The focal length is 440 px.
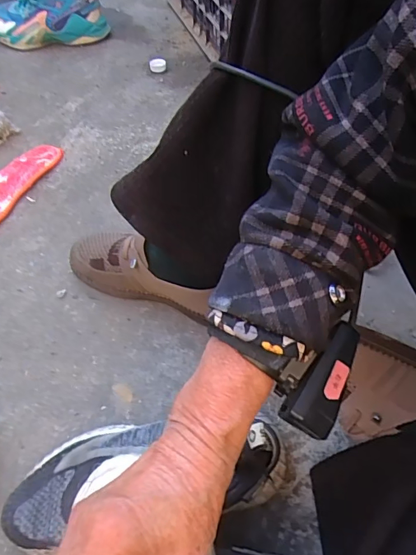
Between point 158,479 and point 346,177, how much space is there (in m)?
0.19

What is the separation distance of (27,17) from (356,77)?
2.716 feet

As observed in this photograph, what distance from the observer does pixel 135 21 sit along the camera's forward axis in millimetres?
903

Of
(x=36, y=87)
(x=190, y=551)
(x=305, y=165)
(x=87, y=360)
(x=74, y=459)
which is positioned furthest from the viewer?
(x=36, y=87)

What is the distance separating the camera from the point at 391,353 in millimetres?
396

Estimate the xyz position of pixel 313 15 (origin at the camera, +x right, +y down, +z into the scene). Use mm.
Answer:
(66, -164, 269)

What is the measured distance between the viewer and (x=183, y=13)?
88.4 cm

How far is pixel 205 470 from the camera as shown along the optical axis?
239mm

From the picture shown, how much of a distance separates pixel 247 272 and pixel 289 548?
262mm

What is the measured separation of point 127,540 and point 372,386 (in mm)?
259

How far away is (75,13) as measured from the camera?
80.1cm

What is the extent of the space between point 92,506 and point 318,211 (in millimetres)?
188

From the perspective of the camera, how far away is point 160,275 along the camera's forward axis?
0.46 meters

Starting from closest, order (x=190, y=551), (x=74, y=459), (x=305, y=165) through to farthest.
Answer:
(x=190, y=551)
(x=305, y=165)
(x=74, y=459)

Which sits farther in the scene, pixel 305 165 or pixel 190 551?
pixel 305 165

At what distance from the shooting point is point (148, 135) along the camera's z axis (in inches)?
27.18

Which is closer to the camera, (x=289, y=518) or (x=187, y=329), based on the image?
(x=289, y=518)

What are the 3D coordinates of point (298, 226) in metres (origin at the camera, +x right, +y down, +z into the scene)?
(0.051, -0.029, 0.250)

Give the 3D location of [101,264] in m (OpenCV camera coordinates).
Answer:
(-0.120, -0.015, 0.496)

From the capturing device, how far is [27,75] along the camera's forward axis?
2.569ft

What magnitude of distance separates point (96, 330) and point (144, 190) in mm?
196

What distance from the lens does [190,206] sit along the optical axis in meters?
0.38

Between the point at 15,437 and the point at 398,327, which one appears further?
the point at 398,327
